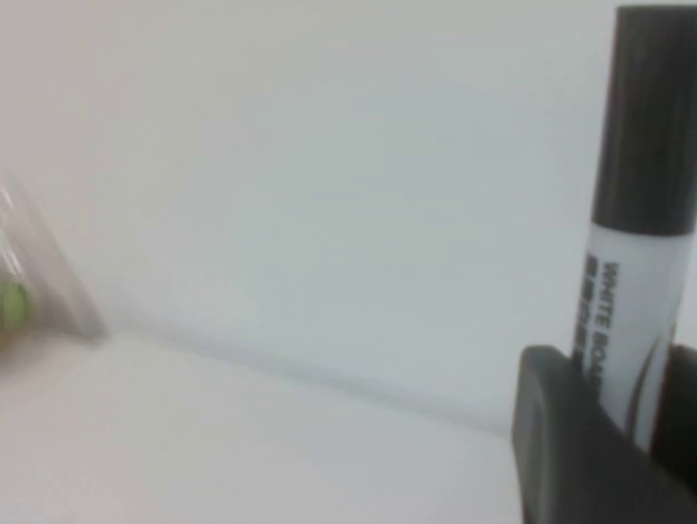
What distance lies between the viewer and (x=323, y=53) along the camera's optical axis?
1.584 feet

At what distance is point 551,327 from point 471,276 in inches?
2.72

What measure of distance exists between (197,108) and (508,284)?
287mm

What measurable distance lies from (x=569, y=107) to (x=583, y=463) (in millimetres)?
389

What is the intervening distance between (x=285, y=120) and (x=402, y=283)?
0.159m

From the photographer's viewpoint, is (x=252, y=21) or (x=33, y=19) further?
(x=33, y=19)

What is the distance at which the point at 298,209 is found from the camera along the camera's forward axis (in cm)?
56.0

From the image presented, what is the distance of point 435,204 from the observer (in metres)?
0.505

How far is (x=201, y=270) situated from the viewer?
64.6 centimetres

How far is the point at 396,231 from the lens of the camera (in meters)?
0.530

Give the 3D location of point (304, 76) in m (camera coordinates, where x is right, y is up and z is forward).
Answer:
(-0.032, 0.136, 0.499)

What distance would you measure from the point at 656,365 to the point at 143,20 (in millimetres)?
530

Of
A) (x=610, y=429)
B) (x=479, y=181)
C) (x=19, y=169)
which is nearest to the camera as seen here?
(x=610, y=429)

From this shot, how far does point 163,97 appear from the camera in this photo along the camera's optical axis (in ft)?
1.876

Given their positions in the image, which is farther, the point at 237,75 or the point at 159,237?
the point at 159,237

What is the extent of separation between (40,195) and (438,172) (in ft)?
1.447

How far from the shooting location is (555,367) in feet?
0.344

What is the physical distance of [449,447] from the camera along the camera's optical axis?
0.549 m

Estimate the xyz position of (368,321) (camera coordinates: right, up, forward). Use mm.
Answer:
(17, -51, 579)

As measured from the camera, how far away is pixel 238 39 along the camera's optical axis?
0.511 metres

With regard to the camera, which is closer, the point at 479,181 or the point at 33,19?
the point at 479,181

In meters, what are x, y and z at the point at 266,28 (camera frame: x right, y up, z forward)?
(-0.060, 0.169, 0.496)

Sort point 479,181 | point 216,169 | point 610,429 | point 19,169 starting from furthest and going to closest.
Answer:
point 19,169, point 216,169, point 479,181, point 610,429
